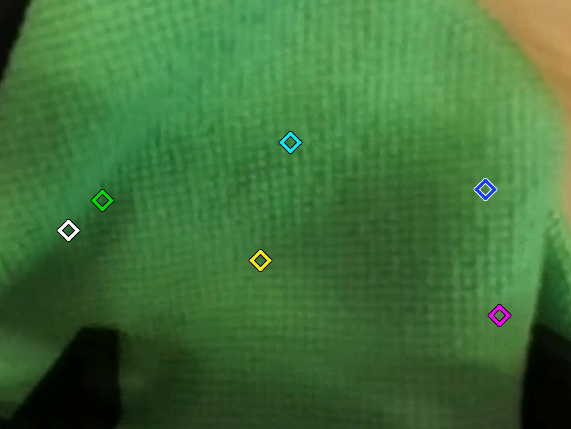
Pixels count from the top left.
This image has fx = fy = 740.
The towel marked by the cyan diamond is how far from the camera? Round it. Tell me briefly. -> That's 14cm.
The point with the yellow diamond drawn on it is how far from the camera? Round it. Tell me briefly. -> 14cm from the camera.
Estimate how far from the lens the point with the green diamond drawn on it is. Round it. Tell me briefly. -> It's 13cm away.
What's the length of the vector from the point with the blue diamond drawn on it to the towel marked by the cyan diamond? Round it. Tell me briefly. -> I get 3cm.
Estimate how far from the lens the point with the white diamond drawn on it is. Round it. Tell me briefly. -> The depth is 13cm.
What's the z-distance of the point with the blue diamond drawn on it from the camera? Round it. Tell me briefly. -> Roughly 14cm from the viewpoint.
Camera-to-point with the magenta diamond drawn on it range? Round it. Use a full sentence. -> The point with the magenta diamond drawn on it sits about 14cm away.
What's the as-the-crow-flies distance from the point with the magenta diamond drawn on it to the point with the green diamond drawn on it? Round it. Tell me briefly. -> 8cm
